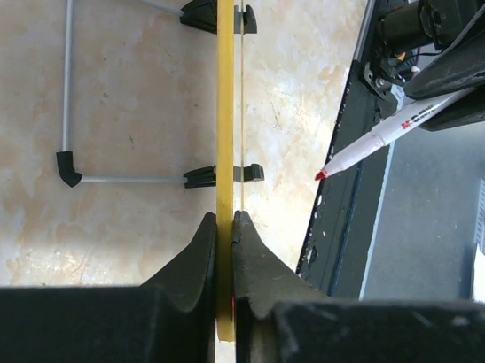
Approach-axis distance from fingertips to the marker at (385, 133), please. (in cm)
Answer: 3.9 cm
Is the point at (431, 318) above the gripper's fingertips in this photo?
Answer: no
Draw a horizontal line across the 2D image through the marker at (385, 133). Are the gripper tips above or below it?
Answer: below
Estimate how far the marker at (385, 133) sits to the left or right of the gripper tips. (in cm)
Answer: 6.9 cm right
